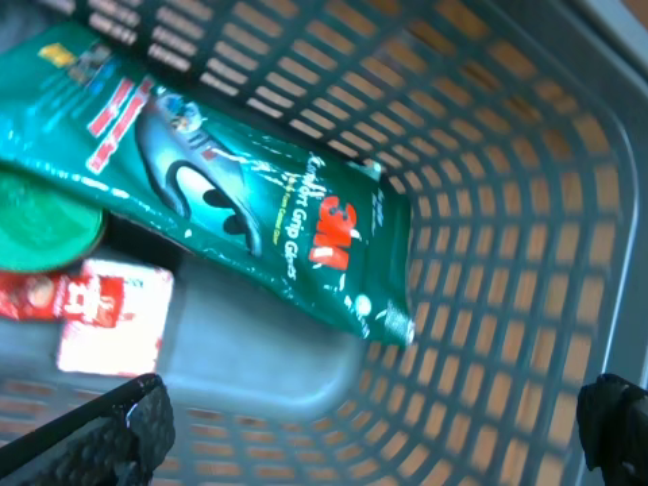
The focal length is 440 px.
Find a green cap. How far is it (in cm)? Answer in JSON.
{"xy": [24, 230], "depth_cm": 22.0}
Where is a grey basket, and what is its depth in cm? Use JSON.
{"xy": [513, 101], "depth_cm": 25.1}
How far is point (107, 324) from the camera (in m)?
0.278
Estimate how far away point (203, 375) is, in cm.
33.7
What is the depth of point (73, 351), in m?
0.276
